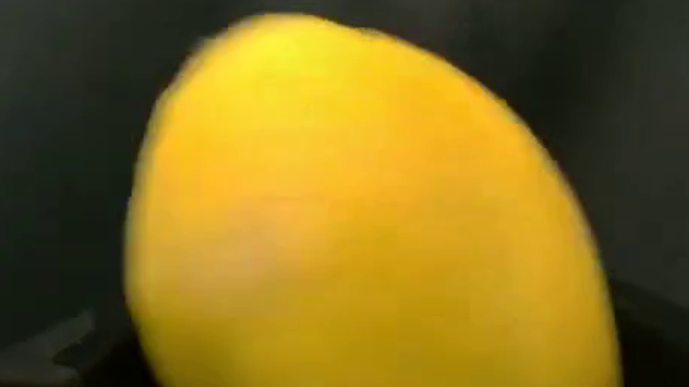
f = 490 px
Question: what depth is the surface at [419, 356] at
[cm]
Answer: 6.6 centimetres

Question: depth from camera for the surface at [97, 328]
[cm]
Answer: 6.8 centimetres

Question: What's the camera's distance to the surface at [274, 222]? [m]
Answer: 0.066 metres

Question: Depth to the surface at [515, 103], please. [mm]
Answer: 150 millimetres

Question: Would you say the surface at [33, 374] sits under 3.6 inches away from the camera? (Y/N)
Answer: Y

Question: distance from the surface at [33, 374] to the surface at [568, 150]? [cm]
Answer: 14.4 centimetres

